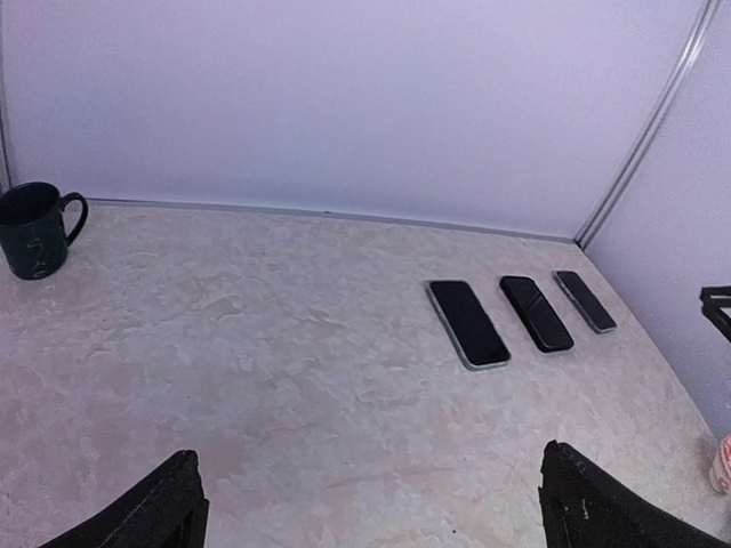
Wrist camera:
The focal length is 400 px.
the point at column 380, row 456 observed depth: 359mm
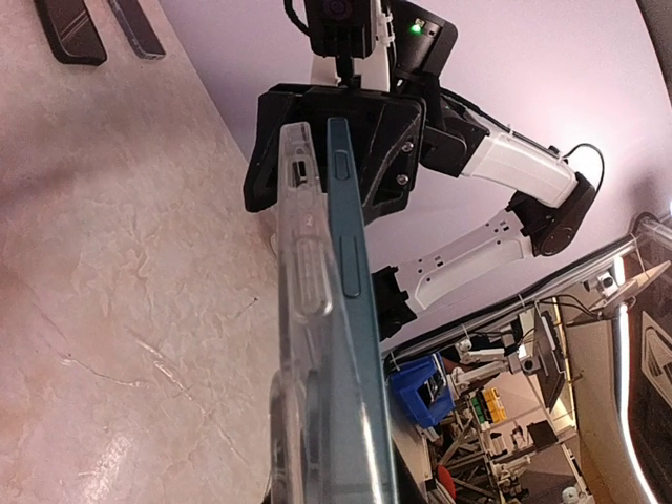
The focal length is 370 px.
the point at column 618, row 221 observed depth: 689mm
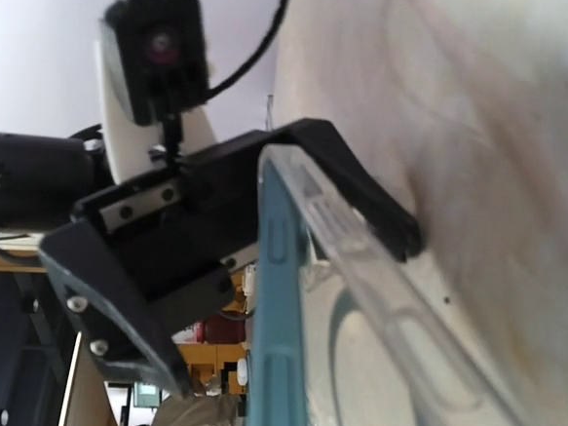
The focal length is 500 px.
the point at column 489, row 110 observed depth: 135mm
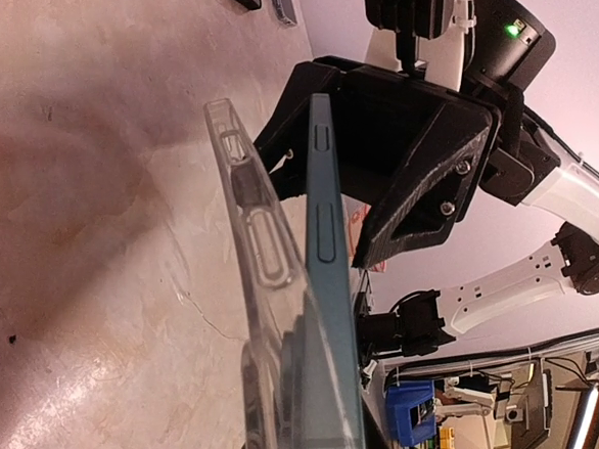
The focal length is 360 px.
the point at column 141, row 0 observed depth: 167mm
